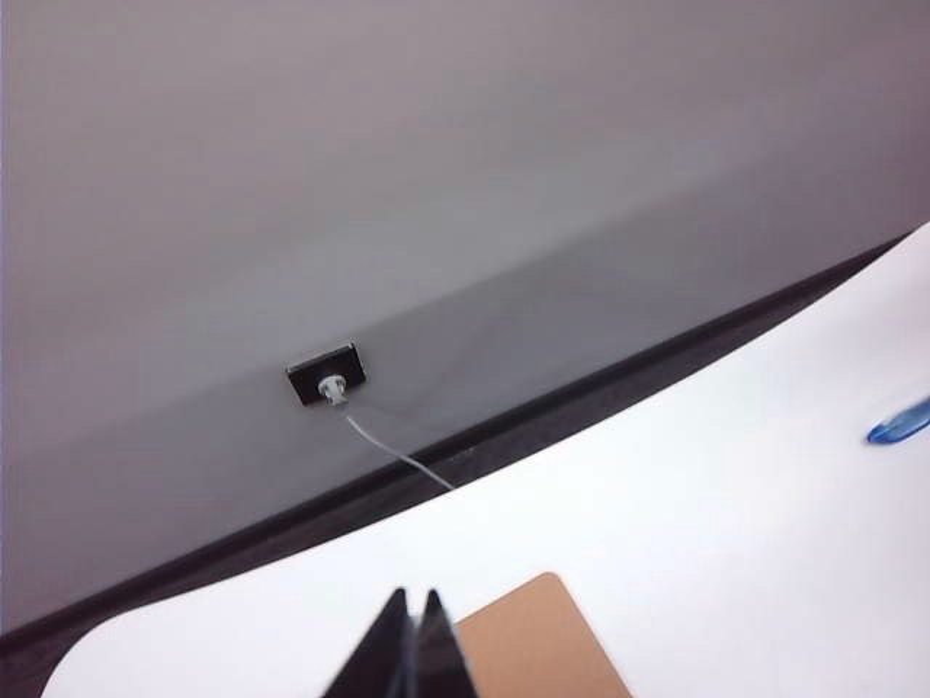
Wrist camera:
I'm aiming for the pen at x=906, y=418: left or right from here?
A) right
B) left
A)
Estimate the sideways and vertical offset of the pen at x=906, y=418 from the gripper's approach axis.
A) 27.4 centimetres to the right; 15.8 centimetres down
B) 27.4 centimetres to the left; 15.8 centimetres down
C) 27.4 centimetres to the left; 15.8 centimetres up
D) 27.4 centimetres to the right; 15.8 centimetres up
A)
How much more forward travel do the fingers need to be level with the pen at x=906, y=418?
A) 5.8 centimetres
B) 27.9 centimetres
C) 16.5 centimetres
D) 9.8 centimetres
B)
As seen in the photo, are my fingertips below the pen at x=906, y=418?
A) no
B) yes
B)
